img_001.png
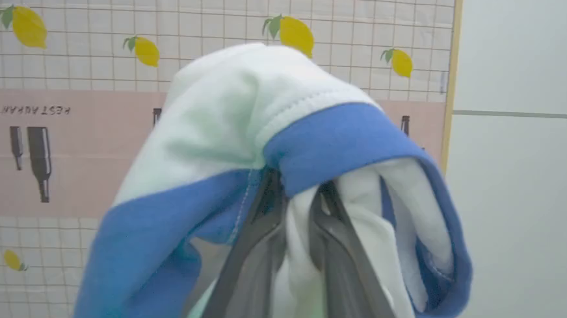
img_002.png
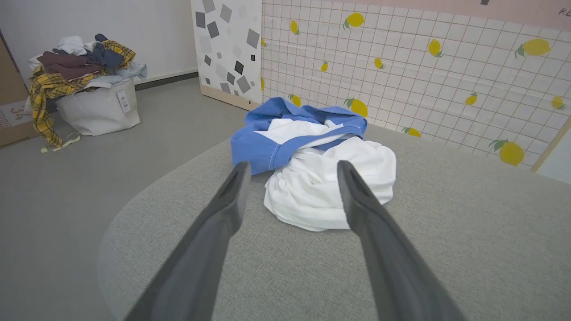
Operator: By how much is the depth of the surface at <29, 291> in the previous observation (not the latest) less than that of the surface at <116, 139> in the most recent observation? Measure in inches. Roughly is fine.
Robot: 25
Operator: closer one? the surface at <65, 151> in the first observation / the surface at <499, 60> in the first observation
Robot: surface at <65, 151> in the first observation
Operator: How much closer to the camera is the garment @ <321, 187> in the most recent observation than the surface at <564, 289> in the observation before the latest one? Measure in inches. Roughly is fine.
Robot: 33
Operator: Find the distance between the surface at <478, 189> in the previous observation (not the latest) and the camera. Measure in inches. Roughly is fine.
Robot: 40
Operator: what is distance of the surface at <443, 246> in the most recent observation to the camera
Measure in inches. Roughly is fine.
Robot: 10
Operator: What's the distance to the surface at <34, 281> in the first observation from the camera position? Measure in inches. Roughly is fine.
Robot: 19
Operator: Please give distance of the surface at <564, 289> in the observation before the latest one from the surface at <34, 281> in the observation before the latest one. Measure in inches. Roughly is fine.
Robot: 60
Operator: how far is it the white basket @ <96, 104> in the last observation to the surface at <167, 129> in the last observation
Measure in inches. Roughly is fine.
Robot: 13
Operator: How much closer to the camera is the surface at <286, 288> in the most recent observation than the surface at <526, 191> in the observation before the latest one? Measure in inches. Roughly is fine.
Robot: 32
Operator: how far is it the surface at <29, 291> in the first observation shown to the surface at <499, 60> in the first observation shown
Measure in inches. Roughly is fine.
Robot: 50
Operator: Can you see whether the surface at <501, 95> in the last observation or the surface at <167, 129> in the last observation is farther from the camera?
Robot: surface at <167, 129> in the last observation
